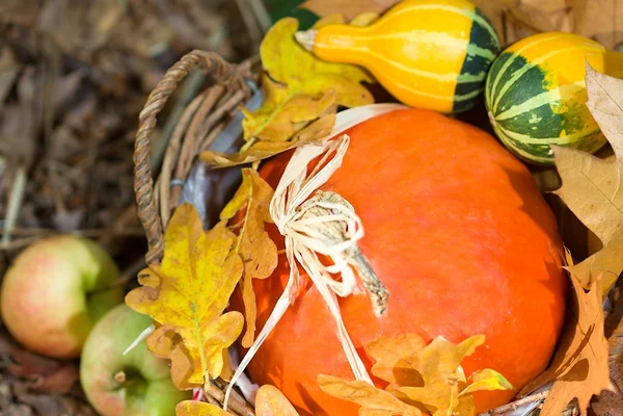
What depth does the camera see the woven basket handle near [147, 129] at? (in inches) Approx. 24.6 inches.
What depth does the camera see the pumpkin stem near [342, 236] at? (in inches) Approx. 21.4 inches.
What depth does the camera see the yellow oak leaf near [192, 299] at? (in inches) Approx. 24.2 inches.
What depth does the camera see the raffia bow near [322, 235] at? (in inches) Approx. 21.5 inches.
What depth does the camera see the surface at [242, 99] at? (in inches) Approx. 28.6 inches.
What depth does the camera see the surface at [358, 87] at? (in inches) Approx. 28.1 inches.
